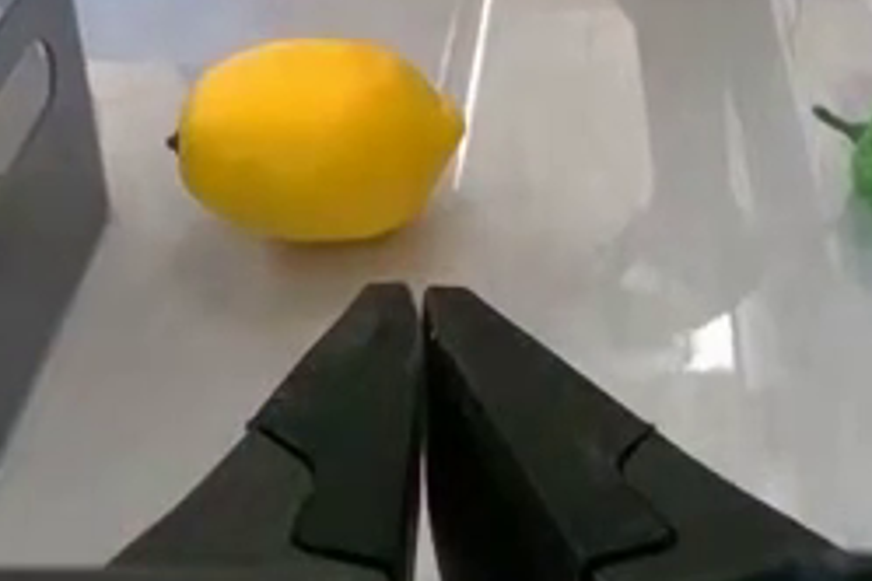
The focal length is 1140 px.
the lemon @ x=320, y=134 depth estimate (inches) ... 10.4
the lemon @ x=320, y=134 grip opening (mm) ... 49
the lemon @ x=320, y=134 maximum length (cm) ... 7.0
